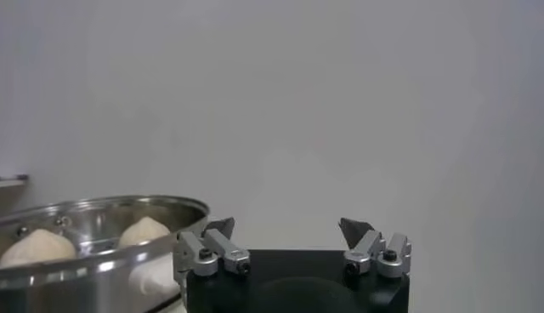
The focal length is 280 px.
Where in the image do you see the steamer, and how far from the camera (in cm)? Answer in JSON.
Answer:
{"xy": [94, 256], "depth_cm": 23.1}

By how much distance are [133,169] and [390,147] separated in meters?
0.606

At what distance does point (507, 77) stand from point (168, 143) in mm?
665

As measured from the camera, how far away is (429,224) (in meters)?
0.473

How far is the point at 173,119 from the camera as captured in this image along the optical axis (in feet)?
2.167

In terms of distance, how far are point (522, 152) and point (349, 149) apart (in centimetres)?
25.8

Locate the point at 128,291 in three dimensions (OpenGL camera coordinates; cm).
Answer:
(-13.0, -11.8, -24.5)

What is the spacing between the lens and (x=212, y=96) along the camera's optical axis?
62.3 cm

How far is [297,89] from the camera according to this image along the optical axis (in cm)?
55.1

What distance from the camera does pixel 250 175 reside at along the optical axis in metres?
0.595

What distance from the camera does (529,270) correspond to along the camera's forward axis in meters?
0.427

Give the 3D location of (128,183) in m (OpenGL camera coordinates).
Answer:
(-0.378, -0.066, -0.714)

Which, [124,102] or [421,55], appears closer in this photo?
[421,55]

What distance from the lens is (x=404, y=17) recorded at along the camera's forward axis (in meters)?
0.476

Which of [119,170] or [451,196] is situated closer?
[451,196]

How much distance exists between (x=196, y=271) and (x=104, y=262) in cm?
14.2

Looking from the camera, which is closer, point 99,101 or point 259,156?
point 259,156

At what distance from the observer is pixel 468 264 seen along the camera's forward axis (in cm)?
45.5
